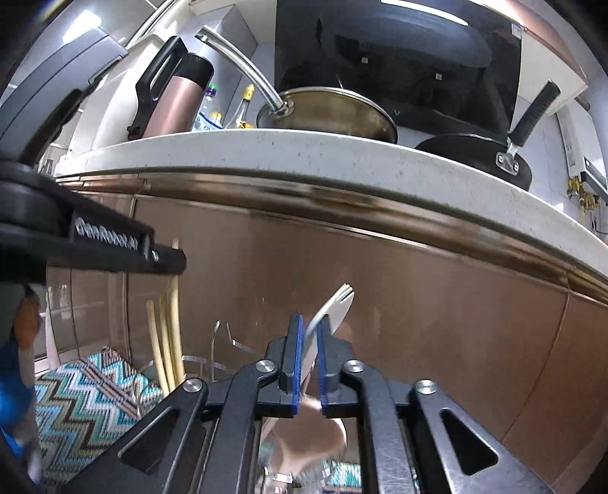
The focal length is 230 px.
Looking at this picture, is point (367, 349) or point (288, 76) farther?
point (288, 76)

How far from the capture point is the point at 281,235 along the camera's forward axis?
201mm

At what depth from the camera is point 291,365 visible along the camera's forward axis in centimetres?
8.2

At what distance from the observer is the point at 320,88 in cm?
32.9

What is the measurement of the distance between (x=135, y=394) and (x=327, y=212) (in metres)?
0.329

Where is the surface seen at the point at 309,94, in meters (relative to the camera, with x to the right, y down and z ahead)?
(0.001, -0.291, 0.339)

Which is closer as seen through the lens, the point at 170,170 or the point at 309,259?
the point at 309,259

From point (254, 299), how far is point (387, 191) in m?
0.150

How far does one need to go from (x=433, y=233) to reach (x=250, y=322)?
7.20 inches

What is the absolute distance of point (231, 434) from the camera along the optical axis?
0.047 meters

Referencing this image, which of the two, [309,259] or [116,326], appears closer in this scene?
[309,259]

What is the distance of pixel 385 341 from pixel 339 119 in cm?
37.6

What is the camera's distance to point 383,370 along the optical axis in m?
0.191

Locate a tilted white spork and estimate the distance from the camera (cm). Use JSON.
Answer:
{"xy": [334, 308], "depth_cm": 13.2}

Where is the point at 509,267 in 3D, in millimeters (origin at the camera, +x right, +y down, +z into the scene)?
(189, 8, 161)

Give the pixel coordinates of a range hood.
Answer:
[395,57]

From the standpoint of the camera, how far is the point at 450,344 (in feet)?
0.583

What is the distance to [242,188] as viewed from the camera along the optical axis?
0.673 ft

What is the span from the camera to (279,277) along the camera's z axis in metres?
0.204
